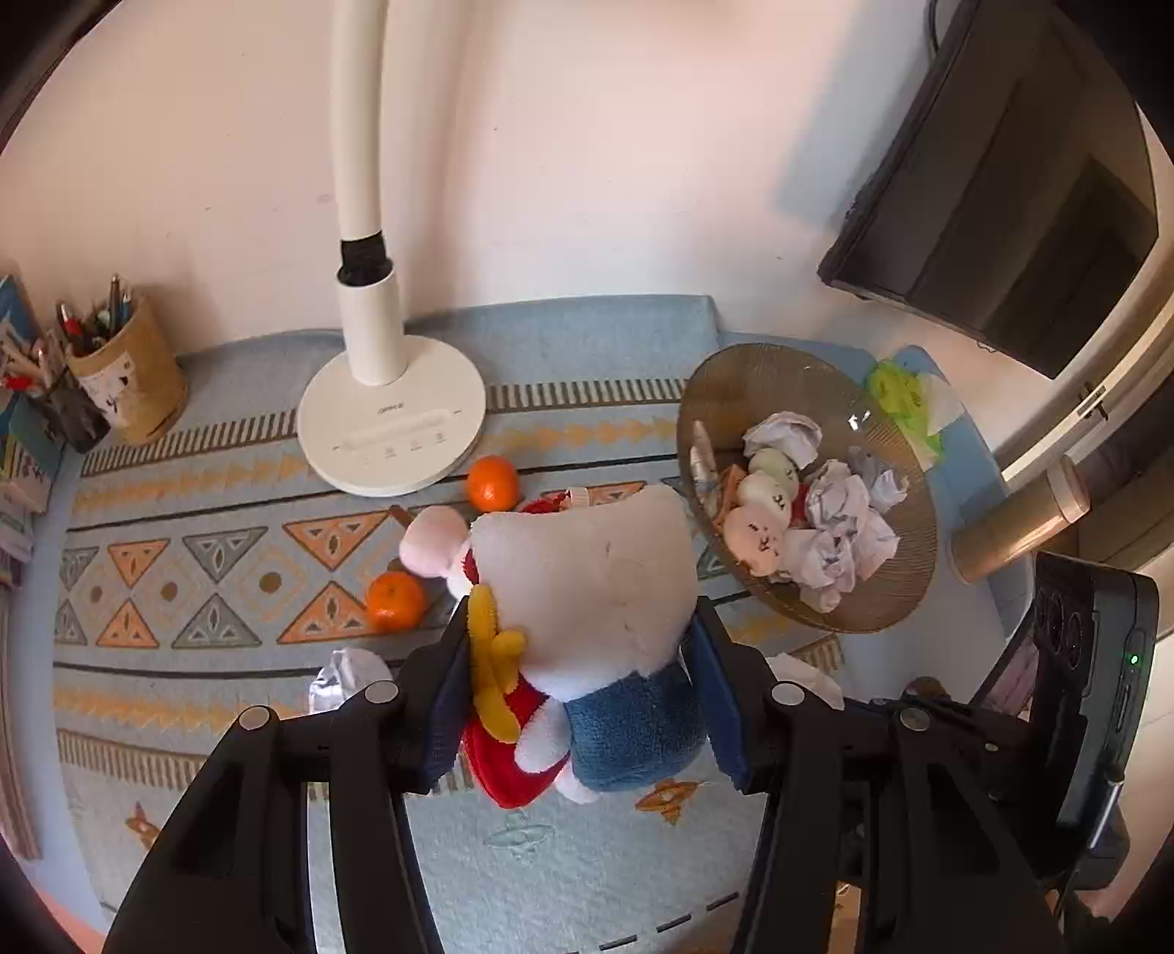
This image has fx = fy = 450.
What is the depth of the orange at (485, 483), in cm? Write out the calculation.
Real size ≈ 3.7 cm
Edges: (466, 485), (518, 481)
Size in pixels = sqrt((518 - 466)^2 + (485 - 481)^2) = 52 px
Distance from the camera = focal length * real size / size in pixels = 450 * 3.7 / 52 = 32.0 cm
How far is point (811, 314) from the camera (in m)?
0.49
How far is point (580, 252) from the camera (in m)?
0.37
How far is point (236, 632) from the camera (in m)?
0.23
